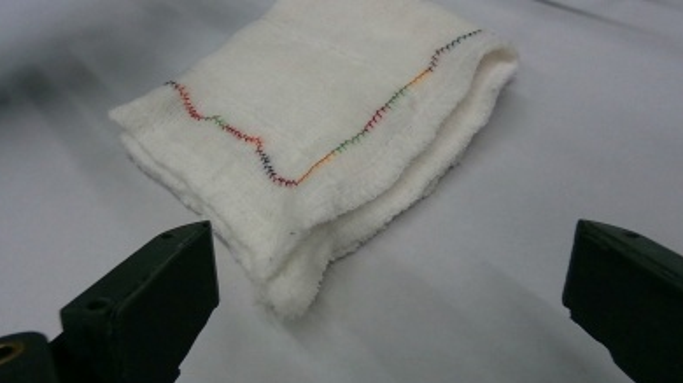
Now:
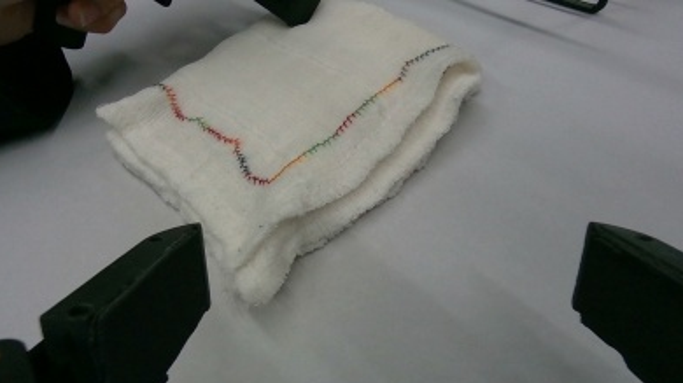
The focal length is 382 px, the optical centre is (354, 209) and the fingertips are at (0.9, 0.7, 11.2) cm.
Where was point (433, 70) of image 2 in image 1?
[468, 59]
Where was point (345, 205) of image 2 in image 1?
[379, 206]
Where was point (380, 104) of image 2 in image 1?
[411, 96]
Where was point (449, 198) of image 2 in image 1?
[488, 196]
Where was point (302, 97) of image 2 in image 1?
[326, 91]
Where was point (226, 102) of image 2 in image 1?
[244, 98]
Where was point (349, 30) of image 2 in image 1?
[372, 17]
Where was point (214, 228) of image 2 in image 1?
[240, 234]
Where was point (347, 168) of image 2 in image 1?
[379, 167]
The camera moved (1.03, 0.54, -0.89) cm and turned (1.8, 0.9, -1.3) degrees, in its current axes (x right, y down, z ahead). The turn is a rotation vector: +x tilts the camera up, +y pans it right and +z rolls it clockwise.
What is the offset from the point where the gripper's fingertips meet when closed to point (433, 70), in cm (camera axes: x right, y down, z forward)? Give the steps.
Match in image 1: (468, 59)
Lens distortion: small
With the camera's turn undone = (468, 59) rotated by (-1.8, -0.9, 1.3) degrees = (463, 76)
Shift in x = 463 - 433 = 30 px
Pixels from centre = 463 - 354 = 109 px
Depth = (focal length * move right - pixels from centre * move ahead) / shift = (382 * 1.03 - 109 * (-0.89)) / 30 = (393.46 - (-97.01)) / 30 = 490.47 / 30 = 16.3 cm
Right of the camera = (x - centre x) * depth / focal length = (433 - 354) * 16.3 / 382 = 3.4 cm
Down from the camera = (y - centre y) * depth / focal length = (70 - 209) * 16.3 / 382 = -5.9 cm
Offset = (right, down, depth) - fingertips = (3.4, -5.9, 16.3) - (0.9, 0.7, 11.2) = (2.5, -6.6, 5.1) cm
Would the fingertips close on that exact spot? no
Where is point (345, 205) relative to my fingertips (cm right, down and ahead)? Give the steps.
Match in image 1: (379, 206)
Lens distortion: small
With the camera's turn undone = (379, 206) rotated by (-1.8, -0.9, 1.3) degrees = (373, 218)
Shift in x = 373 - 345 = 28 px
Pixels from centre = 373 - 354 = 19 px
Depth = (focal length * move right - pixels from centre * move ahead) / shift = (382 * 1.03 - 19 * (-0.89)) / 28 = (393.46 - (-16.91)) / 28 = 410.37 / 28 = 14.7 cm
Right of the camera = (x - centre x) * depth / focal length = (345 - 354) * 14.7 / 382 = -0.3 cm
Down from the camera = (y - centre y) * depth / focal length = (205 - 209) * 14.7 / 382 = -0.2 cm
Offset = (right, down, depth) - fingertips = (-0.3, -0.2, 14.7) - (0.9, 0.7, 11.2) = (-1.2, -0.9, 3.5) cm
Would the fingertips close on that exact spot? no
